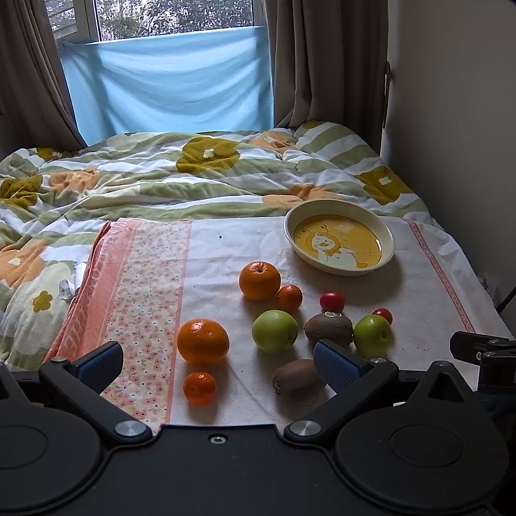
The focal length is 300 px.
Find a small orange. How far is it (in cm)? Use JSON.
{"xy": [199, 388], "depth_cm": 30.8}
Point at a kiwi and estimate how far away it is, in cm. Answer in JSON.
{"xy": [295, 377], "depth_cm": 30.3}
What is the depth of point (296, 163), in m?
1.024
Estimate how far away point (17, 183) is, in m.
1.042
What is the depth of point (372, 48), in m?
1.007
